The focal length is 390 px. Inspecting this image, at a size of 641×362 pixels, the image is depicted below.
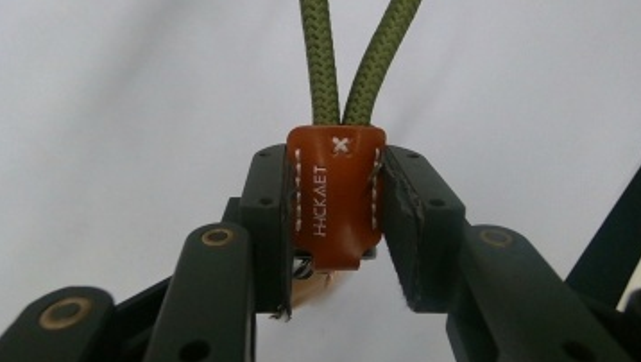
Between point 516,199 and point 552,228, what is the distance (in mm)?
24

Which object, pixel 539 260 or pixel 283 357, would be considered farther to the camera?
pixel 283 357

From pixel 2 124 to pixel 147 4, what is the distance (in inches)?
3.58

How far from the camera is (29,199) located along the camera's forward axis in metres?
0.18

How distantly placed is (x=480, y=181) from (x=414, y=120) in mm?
46

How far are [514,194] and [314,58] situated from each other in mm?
152

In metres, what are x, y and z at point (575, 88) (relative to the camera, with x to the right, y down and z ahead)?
(0.137, -0.049, 0.210)

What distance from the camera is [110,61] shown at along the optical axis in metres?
0.19

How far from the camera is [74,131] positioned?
185 mm

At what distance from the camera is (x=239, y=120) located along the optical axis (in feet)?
0.63

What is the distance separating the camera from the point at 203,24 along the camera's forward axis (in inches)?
7.68

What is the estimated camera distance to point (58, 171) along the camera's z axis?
183 mm

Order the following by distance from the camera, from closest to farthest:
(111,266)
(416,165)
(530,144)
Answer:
1. (416,165)
2. (111,266)
3. (530,144)

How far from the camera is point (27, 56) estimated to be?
0.19 m

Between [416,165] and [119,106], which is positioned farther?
[119,106]

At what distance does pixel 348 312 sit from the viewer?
19.0cm

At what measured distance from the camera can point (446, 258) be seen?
78mm

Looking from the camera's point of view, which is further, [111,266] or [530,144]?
[530,144]

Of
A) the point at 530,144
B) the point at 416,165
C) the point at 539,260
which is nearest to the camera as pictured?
the point at 539,260

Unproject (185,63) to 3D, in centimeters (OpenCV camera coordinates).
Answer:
(-6.8, -5.9, 19.3)

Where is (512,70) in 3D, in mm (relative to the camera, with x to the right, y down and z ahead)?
(102, -58, 208)

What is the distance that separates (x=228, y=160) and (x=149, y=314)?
0.12 meters

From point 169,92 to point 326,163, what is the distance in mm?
128
